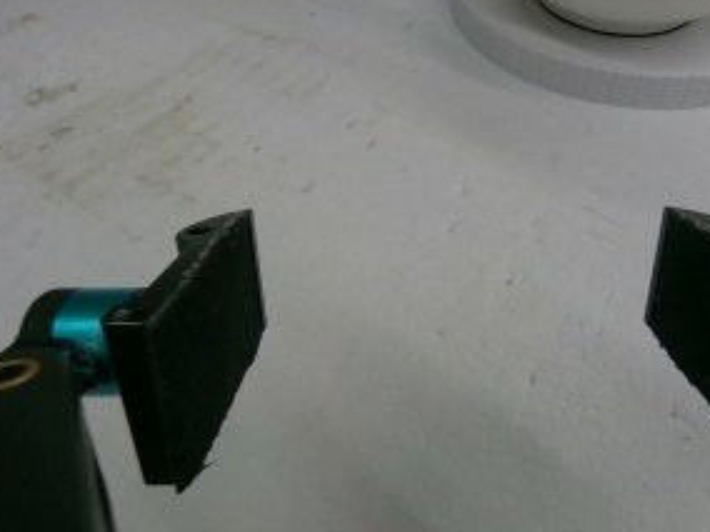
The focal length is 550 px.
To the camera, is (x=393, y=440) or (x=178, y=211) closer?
(x=393, y=440)

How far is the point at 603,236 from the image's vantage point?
0.17m

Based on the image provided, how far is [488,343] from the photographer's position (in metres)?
0.15

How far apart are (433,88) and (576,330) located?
126 mm

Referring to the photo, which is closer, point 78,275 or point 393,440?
point 393,440

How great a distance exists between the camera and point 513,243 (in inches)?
6.81

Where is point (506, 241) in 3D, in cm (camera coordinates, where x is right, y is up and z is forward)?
(5.0, 0.8, 17.4)

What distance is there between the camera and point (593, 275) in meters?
0.16

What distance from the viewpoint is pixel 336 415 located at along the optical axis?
0.14m

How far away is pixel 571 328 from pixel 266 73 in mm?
172

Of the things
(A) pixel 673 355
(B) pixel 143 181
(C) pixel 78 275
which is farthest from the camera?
(B) pixel 143 181

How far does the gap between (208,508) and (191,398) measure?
0.07 meters

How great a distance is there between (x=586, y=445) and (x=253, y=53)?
218mm

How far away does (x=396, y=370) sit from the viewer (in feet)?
0.49

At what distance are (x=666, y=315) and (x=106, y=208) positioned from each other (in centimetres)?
18.2

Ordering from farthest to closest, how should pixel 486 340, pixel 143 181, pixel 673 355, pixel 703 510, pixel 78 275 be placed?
pixel 143 181 > pixel 78 275 > pixel 486 340 > pixel 703 510 > pixel 673 355

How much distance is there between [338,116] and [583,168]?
0.10 metres

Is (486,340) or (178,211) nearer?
(486,340)

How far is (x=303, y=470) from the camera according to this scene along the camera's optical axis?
0.14 meters

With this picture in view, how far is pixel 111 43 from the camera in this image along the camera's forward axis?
10.74 inches

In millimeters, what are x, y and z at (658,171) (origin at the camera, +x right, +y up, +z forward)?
(110, 35, 187)

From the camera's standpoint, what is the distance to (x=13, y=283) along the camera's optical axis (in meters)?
0.18

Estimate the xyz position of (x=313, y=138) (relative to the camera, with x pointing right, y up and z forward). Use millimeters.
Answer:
(-15, 50, 215)
